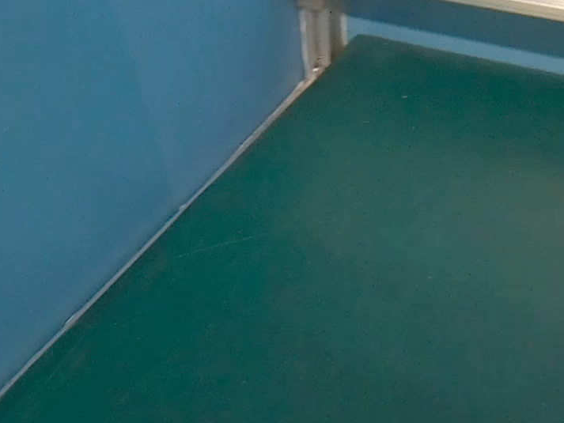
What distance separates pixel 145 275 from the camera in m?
0.343

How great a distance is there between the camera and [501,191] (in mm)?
364

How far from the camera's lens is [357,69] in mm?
500

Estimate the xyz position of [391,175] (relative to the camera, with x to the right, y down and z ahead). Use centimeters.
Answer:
(8.2, -2.3, 39.0)

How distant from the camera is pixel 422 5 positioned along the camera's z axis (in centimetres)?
50.8

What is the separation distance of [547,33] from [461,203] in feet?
0.661

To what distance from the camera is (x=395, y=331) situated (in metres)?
0.291

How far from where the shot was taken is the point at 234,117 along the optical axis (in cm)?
50.0

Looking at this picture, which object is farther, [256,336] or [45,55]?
[45,55]

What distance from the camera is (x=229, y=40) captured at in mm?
473

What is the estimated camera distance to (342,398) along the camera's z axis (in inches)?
10.46

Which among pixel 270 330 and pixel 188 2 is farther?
pixel 188 2

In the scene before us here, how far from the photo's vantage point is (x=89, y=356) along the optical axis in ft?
1.000

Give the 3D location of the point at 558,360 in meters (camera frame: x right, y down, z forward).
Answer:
(0.150, 0.076, 0.263)

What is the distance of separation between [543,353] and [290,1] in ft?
1.307

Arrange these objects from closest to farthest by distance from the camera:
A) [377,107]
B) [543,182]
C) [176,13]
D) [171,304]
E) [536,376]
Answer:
[536,376], [171,304], [543,182], [176,13], [377,107]

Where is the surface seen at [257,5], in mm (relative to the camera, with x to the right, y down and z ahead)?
(-17, -166, 499)

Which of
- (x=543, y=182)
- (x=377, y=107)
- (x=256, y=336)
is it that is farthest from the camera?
(x=377, y=107)

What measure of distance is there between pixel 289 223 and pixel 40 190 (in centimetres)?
15.3

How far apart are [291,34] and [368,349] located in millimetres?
356

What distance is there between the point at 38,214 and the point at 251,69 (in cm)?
23.0

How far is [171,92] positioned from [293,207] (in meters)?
0.131

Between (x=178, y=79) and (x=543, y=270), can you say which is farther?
(x=178, y=79)
